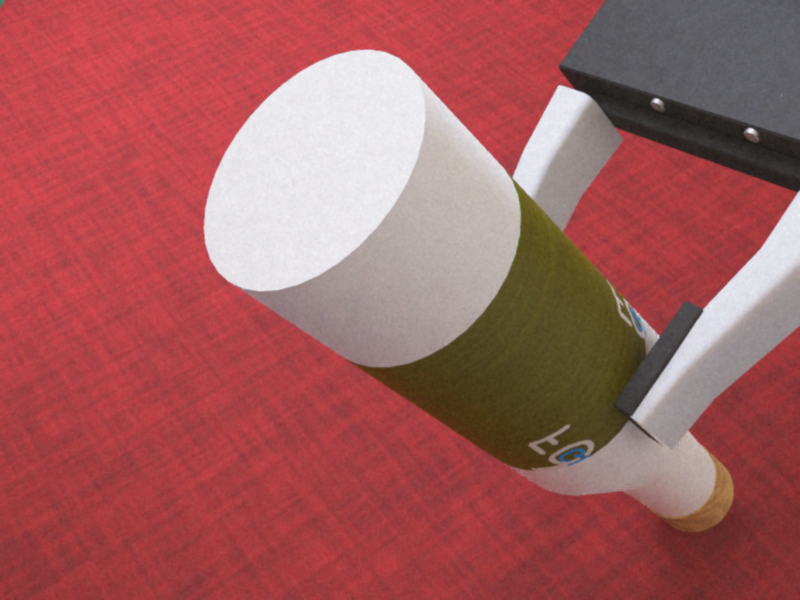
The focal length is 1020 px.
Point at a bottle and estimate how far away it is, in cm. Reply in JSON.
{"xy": [444, 283], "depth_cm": 21.6}
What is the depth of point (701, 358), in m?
0.27
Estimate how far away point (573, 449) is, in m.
0.28
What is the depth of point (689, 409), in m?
0.27
